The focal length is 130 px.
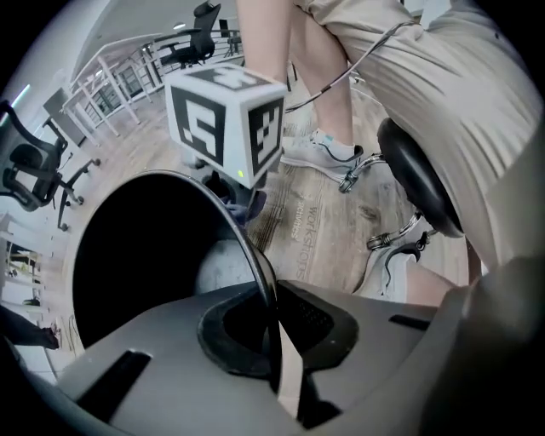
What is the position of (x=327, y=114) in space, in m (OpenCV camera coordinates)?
(0.129, -0.250, 0.248)

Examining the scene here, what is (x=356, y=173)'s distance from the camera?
1.038 feet

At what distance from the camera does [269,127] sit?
86mm

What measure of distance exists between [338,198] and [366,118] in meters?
0.713

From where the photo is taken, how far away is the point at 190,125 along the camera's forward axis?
0.071 meters

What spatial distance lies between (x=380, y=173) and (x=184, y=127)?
0.594 meters

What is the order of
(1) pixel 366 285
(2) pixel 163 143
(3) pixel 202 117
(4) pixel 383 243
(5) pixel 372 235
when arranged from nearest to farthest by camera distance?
(3) pixel 202 117, (1) pixel 366 285, (4) pixel 383 243, (5) pixel 372 235, (2) pixel 163 143

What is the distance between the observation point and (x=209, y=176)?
152 millimetres

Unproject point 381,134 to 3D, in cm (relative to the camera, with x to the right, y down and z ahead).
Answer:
(23.9, -18.4, 20.5)

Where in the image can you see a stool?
(416, 184)

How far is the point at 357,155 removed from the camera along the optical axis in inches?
11.50

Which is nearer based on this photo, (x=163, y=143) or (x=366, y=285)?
(x=366, y=285)

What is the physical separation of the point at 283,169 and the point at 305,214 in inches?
6.60

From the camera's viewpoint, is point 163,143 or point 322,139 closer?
point 322,139

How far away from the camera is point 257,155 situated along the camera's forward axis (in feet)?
0.299

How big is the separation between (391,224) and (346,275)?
0.766 ft

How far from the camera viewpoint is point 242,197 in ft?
0.529

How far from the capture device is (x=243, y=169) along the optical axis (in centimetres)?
8.9
